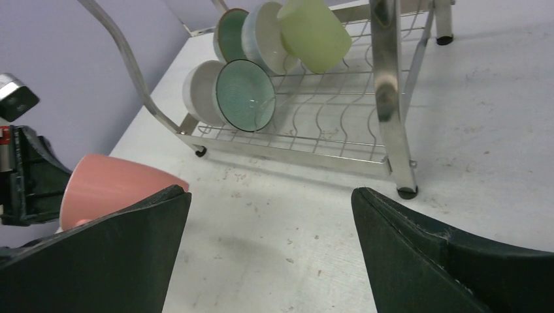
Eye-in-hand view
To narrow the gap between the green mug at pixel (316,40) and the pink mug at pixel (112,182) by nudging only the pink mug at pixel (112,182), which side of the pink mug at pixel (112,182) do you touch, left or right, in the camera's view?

left

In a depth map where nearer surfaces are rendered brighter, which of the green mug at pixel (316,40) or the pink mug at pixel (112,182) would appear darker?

the green mug

